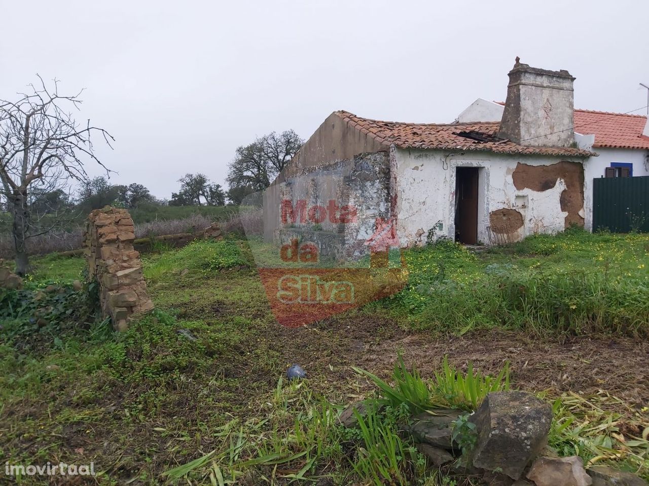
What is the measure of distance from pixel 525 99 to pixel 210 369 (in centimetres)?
1094

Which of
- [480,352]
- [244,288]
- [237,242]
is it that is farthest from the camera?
[237,242]

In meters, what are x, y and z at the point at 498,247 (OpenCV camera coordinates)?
(4.25, 0.12, 10.64)

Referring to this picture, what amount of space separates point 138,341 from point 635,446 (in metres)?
4.06

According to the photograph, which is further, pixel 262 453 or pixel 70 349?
pixel 70 349

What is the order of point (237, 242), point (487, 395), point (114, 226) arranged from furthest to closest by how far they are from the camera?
point (237, 242), point (114, 226), point (487, 395)

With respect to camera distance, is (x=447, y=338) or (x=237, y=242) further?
(x=237, y=242)

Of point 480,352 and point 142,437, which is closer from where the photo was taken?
point 142,437

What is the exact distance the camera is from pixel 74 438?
2957mm

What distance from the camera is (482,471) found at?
2.37 metres

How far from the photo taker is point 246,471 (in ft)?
8.80

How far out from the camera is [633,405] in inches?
114

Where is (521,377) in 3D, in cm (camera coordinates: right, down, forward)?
(159, 109, 350)

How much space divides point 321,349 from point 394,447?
2.25 metres

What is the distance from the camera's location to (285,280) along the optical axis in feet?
28.0

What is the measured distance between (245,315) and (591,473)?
14.8 ft

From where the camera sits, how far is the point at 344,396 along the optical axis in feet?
11.6

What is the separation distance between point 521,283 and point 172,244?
1251 cm

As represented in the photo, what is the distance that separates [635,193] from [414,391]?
12.7m

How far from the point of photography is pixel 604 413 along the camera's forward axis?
2795mm

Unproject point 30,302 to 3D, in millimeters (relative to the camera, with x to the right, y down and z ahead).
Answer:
(-3795, 768, 5602)

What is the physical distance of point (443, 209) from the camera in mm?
10492

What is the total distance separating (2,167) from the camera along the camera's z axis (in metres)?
7.13
